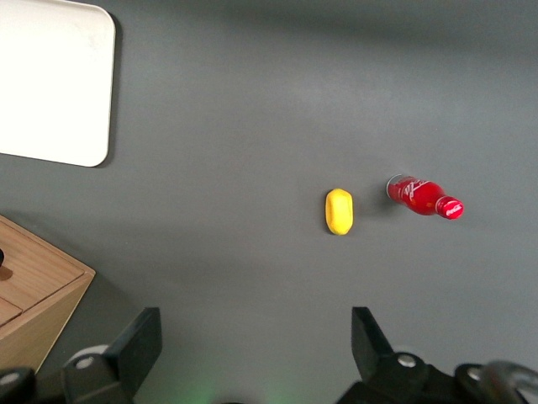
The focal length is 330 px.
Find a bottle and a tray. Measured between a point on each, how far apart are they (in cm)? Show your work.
Bottle: at (423, 196), depth ≈ 46.0 cm
Tray: at (58, 93), depth ≈ 55.9 cm
Offset in the image plane ≈ 61.5 cm
Depth offset = 55.9 - 46.0 = 9.9 cm
Distance = √(offset in the image plane² + depth offset²) = √(61.5² + 9.9²) = 62.3 cm
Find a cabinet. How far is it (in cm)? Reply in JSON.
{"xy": [34, 295], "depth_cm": 48.7}
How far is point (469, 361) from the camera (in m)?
0.656
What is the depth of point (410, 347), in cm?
64.9
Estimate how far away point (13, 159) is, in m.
0.579
